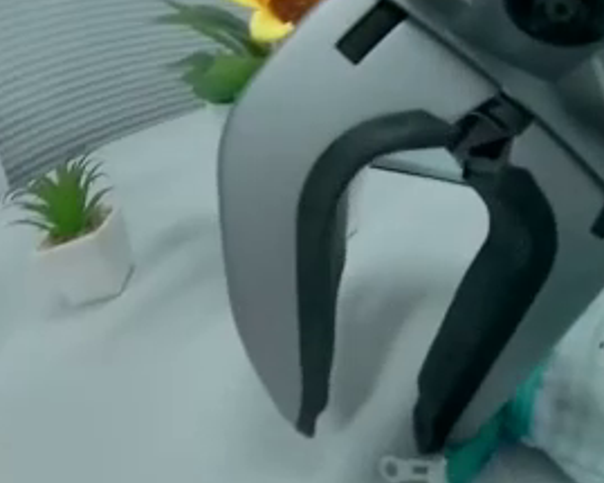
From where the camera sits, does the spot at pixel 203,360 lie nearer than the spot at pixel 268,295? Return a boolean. false
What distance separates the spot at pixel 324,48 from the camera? Estimated at 0.080 m.
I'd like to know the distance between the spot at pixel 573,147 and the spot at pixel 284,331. I'd say 0.095 m.
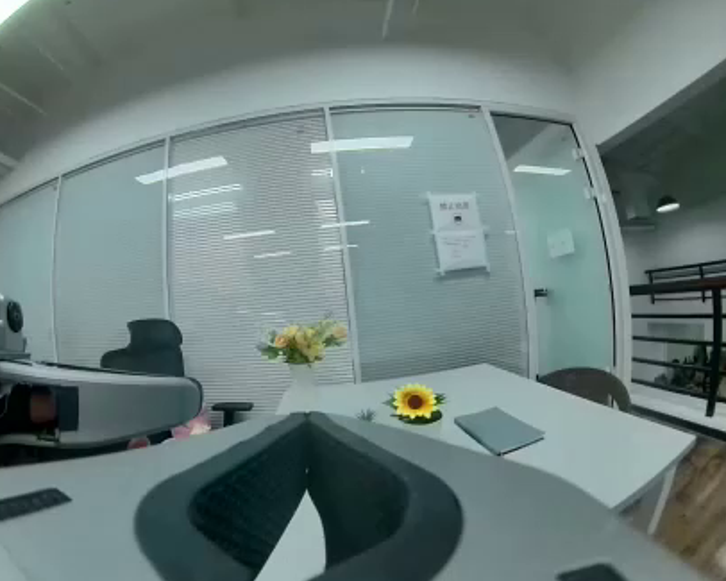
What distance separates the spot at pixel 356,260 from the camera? Estimated at 1.524 m.
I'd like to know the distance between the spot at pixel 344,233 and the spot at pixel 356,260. I'd say 0.171 m.
